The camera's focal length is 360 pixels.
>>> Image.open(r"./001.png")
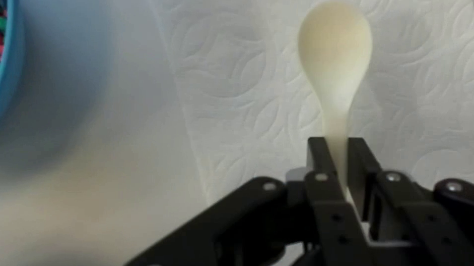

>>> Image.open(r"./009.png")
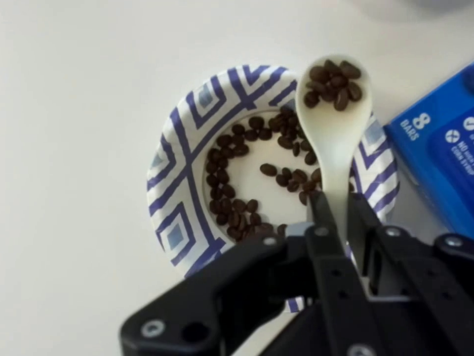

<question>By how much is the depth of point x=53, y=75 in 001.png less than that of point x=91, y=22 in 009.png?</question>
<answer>8.2cm</answer>
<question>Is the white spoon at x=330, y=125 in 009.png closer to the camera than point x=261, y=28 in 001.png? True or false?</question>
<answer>true</answer>
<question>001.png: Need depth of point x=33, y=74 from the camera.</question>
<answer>19.8cm</answer>
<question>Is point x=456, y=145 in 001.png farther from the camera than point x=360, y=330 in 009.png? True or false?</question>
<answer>true</answer>
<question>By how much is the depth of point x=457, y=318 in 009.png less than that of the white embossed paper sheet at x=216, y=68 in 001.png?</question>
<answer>12.7cm</answer>
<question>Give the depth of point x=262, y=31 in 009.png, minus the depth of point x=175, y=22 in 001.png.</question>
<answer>5.0cm</answer>
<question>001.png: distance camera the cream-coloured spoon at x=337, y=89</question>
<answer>16.9cm</answer>
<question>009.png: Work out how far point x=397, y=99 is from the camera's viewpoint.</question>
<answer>23.3cm</answer>
